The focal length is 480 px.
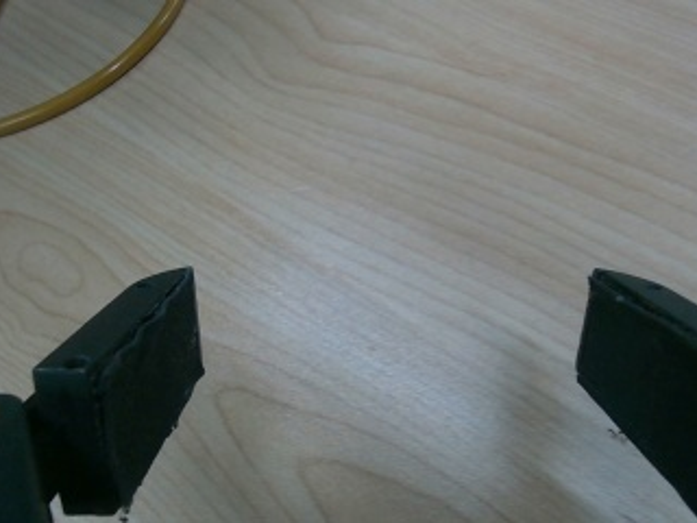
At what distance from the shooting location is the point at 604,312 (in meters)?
0.09

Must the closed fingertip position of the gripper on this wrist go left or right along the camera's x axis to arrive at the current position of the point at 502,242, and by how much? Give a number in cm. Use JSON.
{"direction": "right", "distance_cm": 3.5}

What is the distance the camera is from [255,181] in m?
0.15

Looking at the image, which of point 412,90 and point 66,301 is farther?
point 412,90

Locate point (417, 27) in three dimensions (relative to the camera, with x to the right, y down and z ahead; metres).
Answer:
(0.025, -0.085, 0.172)

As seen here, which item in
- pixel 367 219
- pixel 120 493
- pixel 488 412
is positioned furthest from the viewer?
pixel 367 219

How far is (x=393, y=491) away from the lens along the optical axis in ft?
0.36

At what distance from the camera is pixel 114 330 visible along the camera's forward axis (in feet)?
0.23

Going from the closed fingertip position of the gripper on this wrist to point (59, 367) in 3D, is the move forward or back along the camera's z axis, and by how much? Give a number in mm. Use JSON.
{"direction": "back", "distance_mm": 53}

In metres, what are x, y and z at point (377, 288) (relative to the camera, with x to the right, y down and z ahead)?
(0.008, 0.008, 0.131)

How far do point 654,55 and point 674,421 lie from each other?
0.14 metres

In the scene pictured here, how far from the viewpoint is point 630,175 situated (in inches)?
5.55

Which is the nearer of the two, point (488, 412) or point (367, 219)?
point (488, 412)

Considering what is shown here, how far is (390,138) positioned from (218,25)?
85mm

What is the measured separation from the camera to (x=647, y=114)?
15.0 centimetres

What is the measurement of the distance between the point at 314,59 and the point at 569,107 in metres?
0.09

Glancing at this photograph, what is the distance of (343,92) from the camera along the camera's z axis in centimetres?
16.1

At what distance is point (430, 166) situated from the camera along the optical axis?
146 mm

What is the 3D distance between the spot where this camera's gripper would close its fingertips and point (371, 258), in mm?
24

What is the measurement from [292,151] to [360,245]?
40mm

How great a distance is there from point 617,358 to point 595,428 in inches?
1.60

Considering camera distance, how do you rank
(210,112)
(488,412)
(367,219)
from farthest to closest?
(210,112) → (367,219) → (488,412)

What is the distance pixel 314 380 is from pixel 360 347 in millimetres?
15

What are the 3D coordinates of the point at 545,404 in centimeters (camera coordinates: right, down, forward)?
(4.8, 3.5, 11.6)

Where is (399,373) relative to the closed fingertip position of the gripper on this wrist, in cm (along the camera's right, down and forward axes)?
(0.4, 2.2, 0.9)

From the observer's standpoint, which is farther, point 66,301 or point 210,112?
point 210,112

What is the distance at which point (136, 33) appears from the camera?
179 mm
